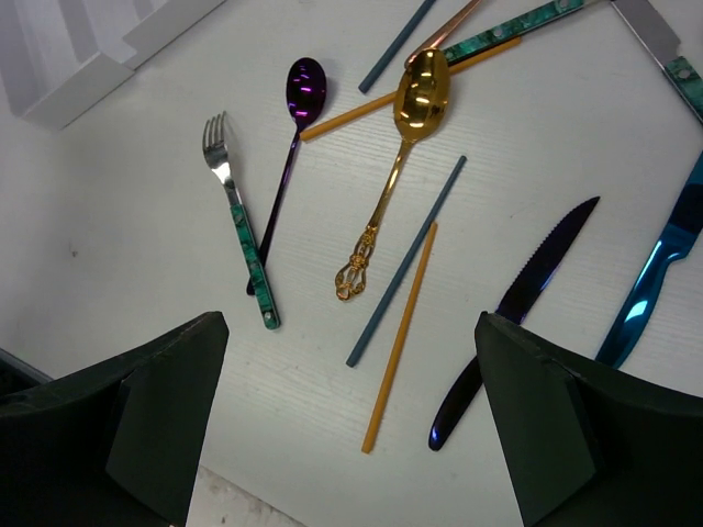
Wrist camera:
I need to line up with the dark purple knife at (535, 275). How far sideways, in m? Right 0.132 meters.
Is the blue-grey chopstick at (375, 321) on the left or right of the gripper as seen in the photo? Right.
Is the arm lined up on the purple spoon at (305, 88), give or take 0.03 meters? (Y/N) N.
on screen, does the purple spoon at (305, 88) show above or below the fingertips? Above.
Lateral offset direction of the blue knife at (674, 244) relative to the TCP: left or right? Right.
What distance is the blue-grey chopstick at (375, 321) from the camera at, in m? About 0.342 meters.
